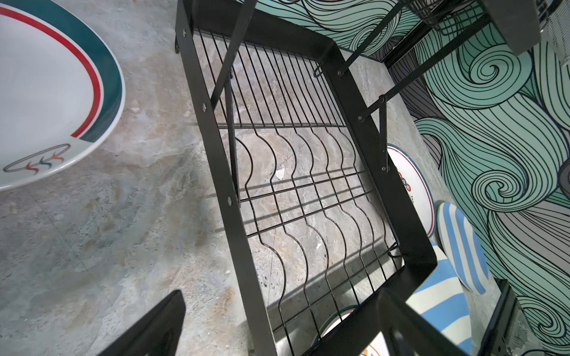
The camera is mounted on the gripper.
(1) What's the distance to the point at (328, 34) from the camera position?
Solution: The point at (328, 34) has a depth from the camera of 545 mm.
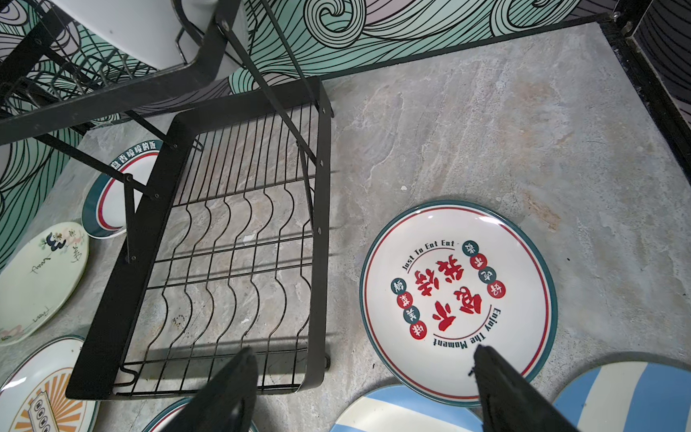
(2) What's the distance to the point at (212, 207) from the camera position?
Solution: The point at (212, 207) has a depth from the camera of 461 mm.
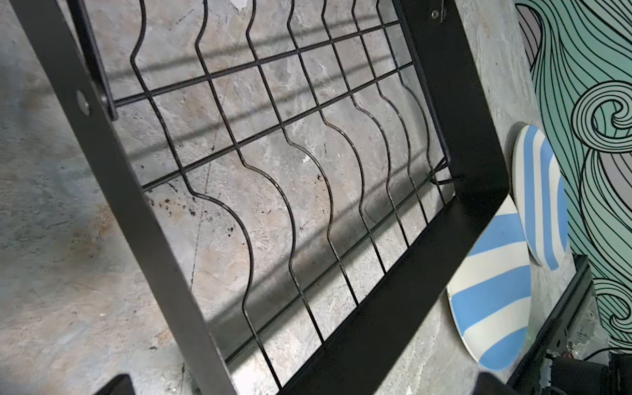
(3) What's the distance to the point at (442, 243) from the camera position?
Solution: The point at (442, 243) has a depth from the camera of 288 mm.
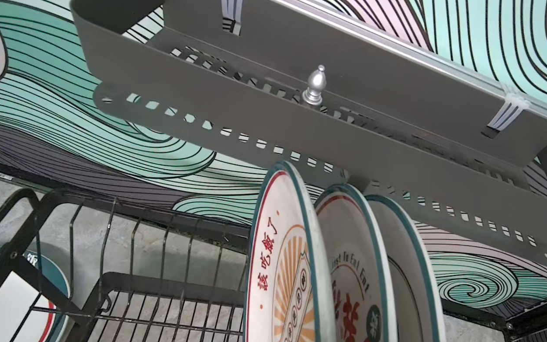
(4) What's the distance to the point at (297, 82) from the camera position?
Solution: The point at (297, 82) has a depth from the camera of 304 mm.
